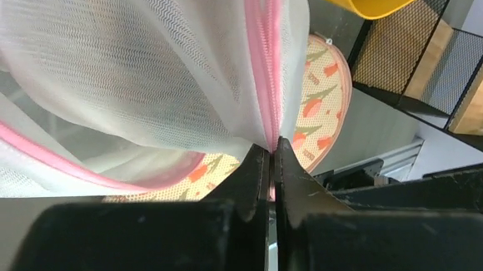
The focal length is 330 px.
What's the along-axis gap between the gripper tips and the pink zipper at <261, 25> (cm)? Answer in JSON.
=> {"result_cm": 2.8}
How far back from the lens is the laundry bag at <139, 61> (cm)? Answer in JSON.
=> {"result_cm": 16.0}
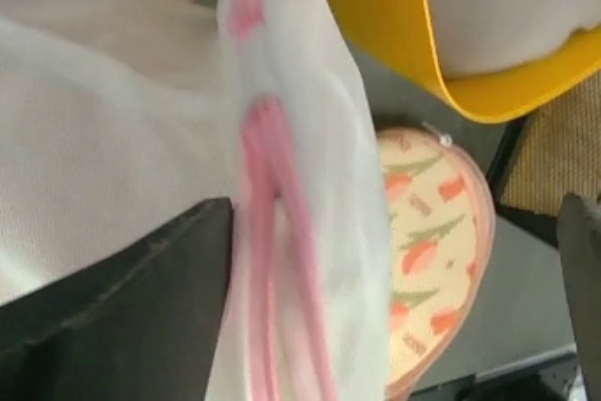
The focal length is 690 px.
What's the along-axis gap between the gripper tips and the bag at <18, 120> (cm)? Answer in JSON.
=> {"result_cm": 3.6}
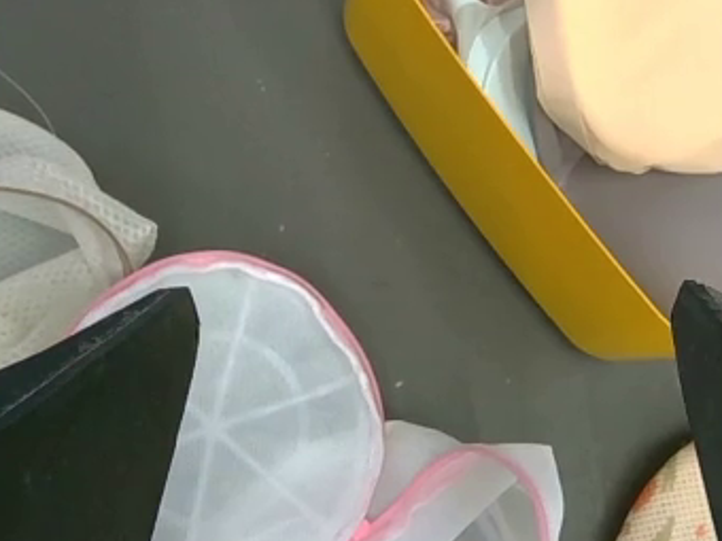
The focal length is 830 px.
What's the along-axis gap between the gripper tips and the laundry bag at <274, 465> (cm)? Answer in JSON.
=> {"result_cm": 7.6}
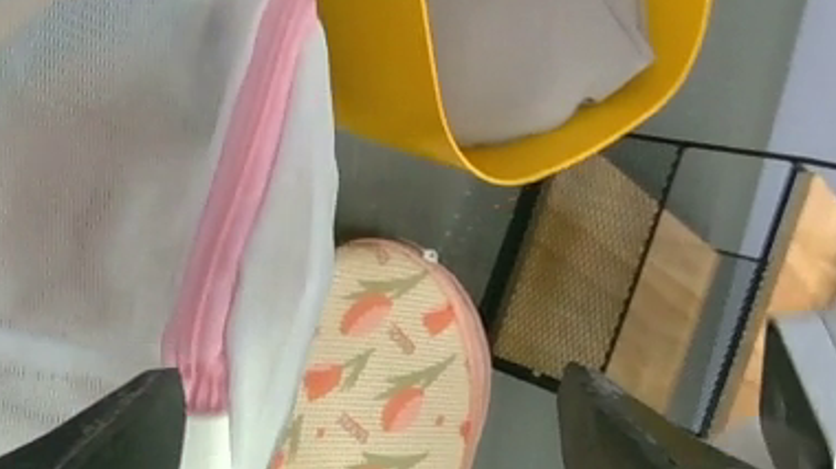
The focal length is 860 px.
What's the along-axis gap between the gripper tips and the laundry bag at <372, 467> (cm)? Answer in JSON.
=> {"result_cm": 13.6}
